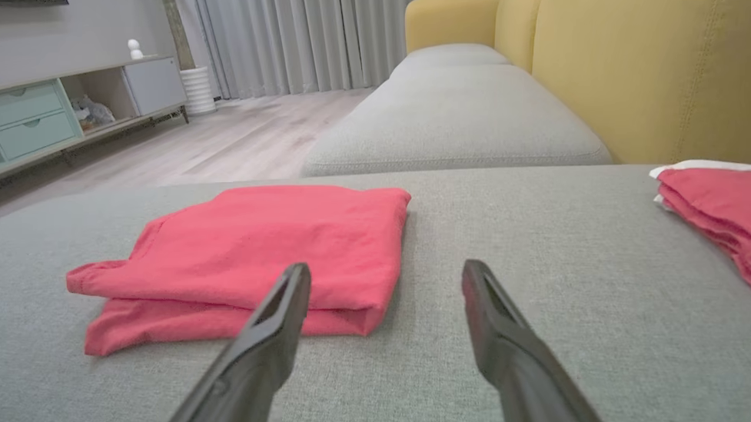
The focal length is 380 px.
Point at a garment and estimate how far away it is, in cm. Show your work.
Position in the image: (258, 258)
Edge pixels: (66, 280), (401, 253)
Apparent size = sqrt((401 - 66)**2 + (280 - 253)**2) = 336 px
True size ~ 22.5 cm
Distance from the camera = focal length * true size / apparent size = 380 * 22.5 / 336 = 25.4 cm
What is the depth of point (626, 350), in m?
0.199
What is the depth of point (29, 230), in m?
0.429
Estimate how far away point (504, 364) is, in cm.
8.0
